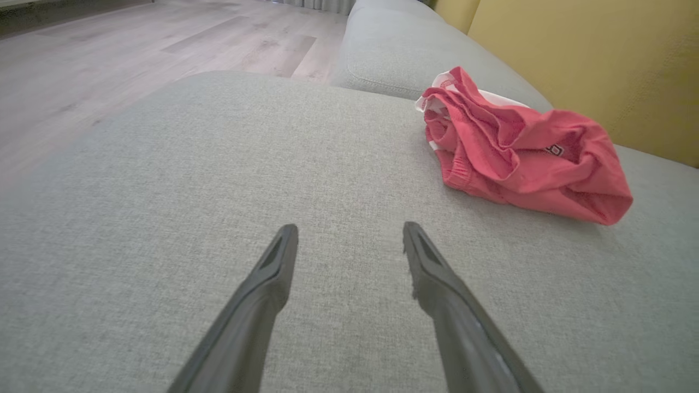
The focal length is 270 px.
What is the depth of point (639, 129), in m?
0.528
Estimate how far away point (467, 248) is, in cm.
19.5
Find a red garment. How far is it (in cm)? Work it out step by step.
Location: (532, 160)
Edges: (504, 203), (540, 113)
Size in the image = sqrt((540 - 504)^2 + (203 - 113)^2) = 97 px
True size: about 7.4 cm
Distance from the camera = focal length * true size / size in the image = 270 * 7.4 / 97 = 20.6 cm
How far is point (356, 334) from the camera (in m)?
0.147
